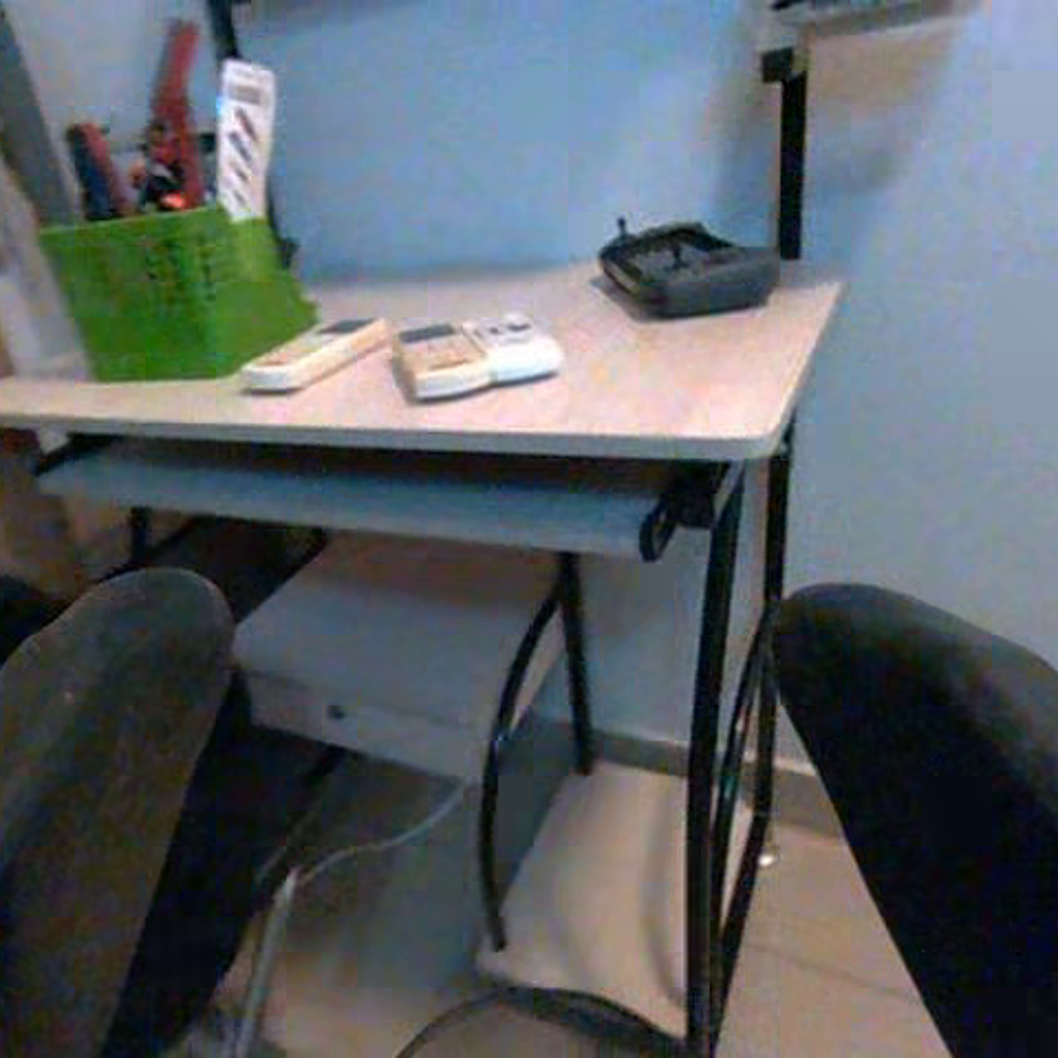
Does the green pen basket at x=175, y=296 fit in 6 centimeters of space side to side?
no
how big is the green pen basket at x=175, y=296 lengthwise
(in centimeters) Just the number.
17.5
